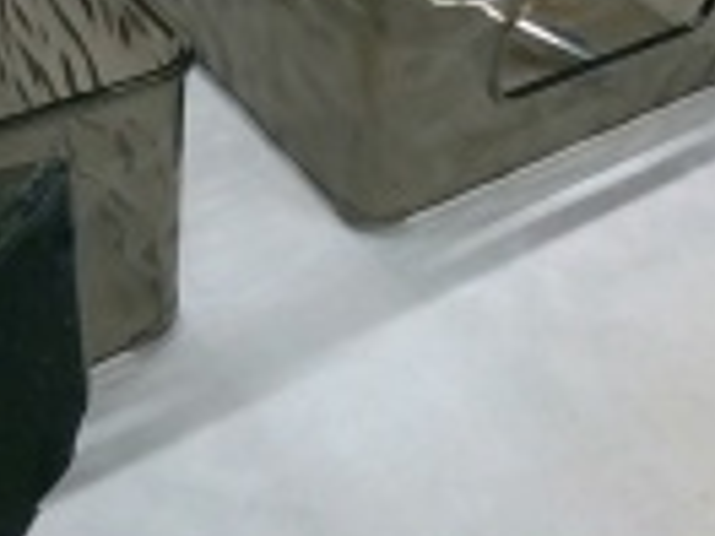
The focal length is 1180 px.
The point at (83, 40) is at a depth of 25.8 centimeters.
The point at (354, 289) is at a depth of 28.6 centimeters.
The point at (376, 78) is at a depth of 26.4 centimeters.
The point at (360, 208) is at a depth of 29.5 centimeters.
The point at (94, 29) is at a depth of 25.2 centimeters.
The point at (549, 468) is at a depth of 25.5 centimeters.
